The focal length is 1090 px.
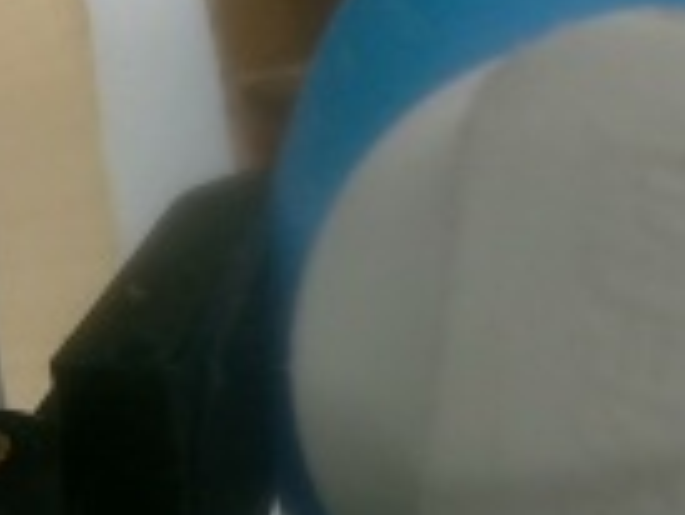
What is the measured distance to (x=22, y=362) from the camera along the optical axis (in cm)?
54.9

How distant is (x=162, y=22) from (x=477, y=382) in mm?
474

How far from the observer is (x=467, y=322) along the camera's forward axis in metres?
0.068

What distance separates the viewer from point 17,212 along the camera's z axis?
55.1 centimetres

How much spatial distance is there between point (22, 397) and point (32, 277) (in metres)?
0.058

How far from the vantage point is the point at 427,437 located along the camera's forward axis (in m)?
0.069

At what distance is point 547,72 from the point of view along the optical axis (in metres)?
0.068

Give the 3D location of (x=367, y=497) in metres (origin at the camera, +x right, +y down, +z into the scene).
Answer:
(0.002, 0.015, 0.070)

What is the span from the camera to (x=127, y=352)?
7.6 cm

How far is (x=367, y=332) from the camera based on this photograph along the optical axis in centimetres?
7.0

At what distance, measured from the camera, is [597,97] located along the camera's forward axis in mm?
66

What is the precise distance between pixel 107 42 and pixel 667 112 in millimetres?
488

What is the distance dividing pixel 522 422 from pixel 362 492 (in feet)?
0.038

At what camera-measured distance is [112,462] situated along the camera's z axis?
0.252 ft

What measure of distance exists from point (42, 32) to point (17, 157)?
0.062m

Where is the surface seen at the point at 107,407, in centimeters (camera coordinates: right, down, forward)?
(-1.5, 1.0, 7.5)

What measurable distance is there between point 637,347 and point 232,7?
0.285 m

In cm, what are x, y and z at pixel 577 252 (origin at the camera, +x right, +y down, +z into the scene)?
(1.5, 0.0, 6.6)
